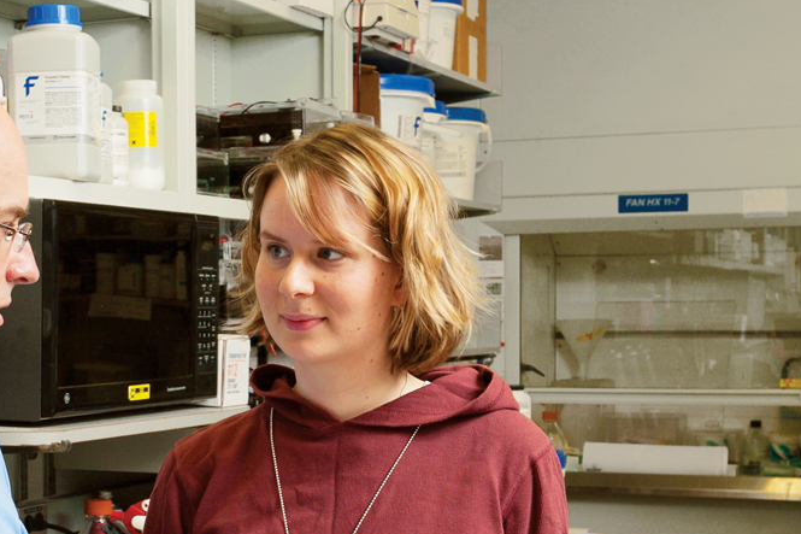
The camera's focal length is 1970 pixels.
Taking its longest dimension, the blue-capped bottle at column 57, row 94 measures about 0.2 m.
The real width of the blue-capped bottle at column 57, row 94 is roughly 0.1 m.
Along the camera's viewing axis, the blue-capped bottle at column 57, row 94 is 2.5 m out.
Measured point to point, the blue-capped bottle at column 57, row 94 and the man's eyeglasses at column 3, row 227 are 0.9 m apart.
